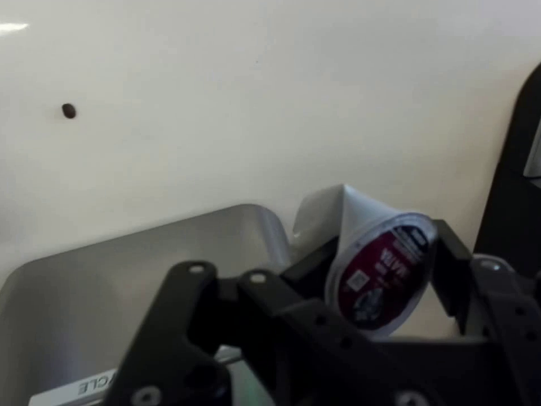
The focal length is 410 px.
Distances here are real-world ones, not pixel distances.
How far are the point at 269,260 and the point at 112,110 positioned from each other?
15.9 centimetres

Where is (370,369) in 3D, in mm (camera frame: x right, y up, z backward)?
(18, -31, -75)

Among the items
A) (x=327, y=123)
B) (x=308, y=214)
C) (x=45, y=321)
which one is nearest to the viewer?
(x=308, y=214)

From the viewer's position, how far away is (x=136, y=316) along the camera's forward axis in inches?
10.57

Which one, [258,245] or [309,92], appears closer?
[258,245]

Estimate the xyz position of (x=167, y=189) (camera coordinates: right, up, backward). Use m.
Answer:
(-0.085, 0.011, -0.355)

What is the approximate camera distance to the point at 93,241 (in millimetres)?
367

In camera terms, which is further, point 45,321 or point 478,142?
point 478,142

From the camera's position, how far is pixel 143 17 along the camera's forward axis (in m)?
0.288

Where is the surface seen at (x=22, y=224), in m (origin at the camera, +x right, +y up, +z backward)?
(-0.196, -0.017, -0.346)

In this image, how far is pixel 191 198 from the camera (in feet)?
1.193

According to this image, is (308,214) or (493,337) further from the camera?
(308,214)

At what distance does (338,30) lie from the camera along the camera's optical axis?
31.5 cm

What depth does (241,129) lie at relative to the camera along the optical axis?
0.341 metres

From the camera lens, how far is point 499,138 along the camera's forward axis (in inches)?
15.50

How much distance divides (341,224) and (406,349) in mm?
73

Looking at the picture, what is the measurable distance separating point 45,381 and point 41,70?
198mm

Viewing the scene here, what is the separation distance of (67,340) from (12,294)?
0.282ft

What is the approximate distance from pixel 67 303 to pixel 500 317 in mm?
283

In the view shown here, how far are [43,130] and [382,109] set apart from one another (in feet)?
0.870

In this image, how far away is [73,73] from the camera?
29.8cm

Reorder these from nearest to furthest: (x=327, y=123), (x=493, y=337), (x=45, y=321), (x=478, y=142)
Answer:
(x=493, y=337) → (x=45, y=321) → (x=327, y=123) → (x=478, y=142)

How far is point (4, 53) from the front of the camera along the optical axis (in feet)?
0.935
